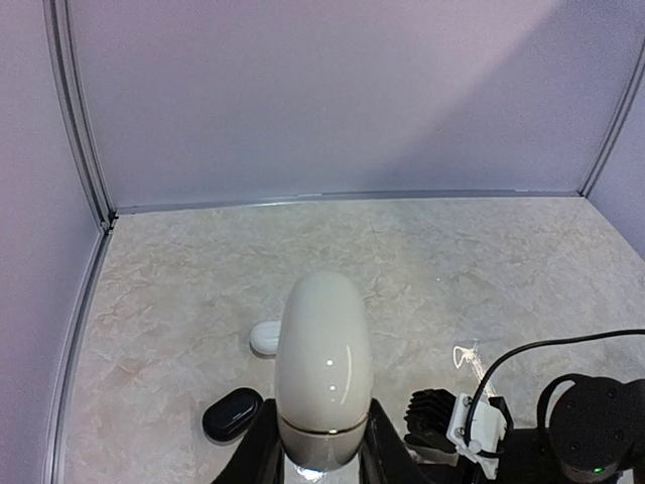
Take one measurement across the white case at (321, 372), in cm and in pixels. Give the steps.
Real size ≈ 2.3 cm
Opposite edges: (274, 372), (372, 372)
Size in the image = 372 − 274 = 98 px
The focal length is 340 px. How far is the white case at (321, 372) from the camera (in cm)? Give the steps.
Distance from the camera = focal length × real size ÷ size in the image = 340 × 2.3 ÷ 98 = 8.0 cm
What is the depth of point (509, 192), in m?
0.71
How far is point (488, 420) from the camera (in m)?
0.21
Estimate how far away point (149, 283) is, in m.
0.42
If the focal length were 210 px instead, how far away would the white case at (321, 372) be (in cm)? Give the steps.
Distance from the camera = focal length × real size ÷ size in the image = 210 × 2.3 ÷ 98 = 4.9 cm
